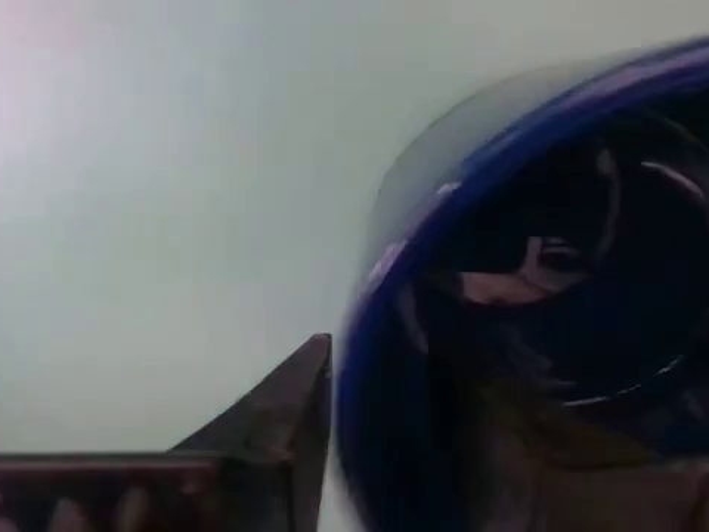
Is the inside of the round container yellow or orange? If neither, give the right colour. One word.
Blue
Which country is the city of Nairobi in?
Kenya
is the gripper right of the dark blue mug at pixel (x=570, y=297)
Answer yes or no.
no
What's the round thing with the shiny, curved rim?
a dark blue cup or bowl
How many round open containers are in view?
There is one.
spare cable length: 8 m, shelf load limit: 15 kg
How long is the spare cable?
8 m
